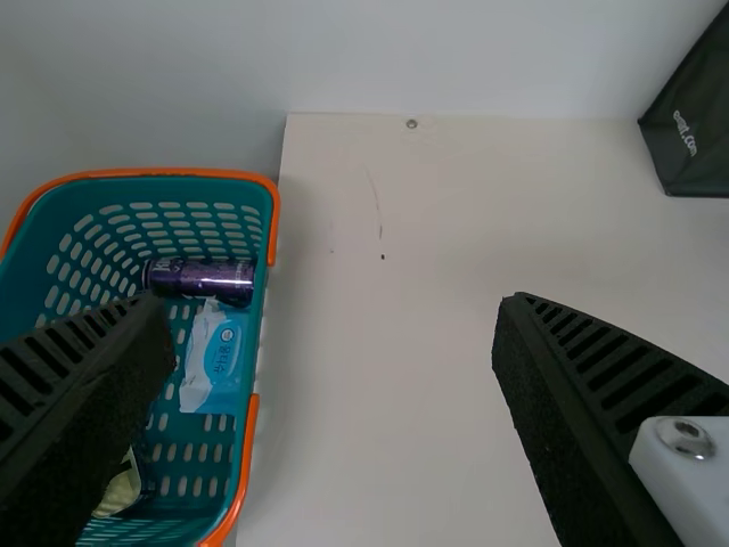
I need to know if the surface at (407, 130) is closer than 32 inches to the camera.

Yes

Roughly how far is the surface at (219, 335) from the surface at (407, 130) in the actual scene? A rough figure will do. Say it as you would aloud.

Fourteen inches

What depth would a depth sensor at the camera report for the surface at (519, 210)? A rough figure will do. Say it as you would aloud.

Twenty-one inches

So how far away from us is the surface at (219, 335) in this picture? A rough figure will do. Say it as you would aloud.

Twenty-two inches

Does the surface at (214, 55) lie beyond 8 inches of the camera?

Yes

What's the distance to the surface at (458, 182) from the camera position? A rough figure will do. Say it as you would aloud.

Twenty-two inches

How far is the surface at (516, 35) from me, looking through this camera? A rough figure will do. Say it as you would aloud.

Twenty inches

